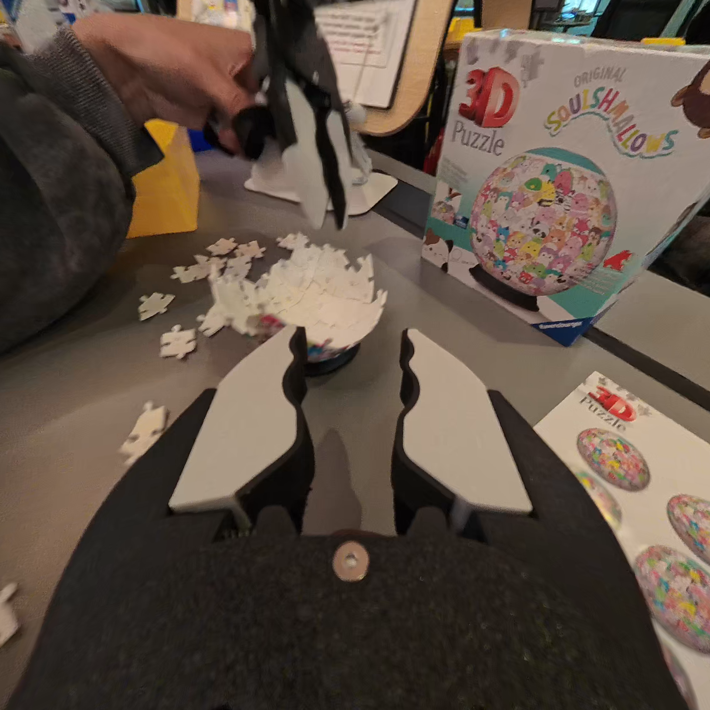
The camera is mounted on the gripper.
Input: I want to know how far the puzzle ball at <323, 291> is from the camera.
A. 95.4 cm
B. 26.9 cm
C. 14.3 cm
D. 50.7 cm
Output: B.
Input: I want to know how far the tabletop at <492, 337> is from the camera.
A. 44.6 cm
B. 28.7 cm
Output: B.
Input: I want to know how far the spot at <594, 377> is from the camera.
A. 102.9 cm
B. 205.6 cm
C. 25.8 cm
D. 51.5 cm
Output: C.
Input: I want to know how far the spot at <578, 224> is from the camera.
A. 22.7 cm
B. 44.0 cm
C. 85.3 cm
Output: A.
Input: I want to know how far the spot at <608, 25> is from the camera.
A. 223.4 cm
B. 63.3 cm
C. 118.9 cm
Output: C.
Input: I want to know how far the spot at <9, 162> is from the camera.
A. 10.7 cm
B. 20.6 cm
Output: B.
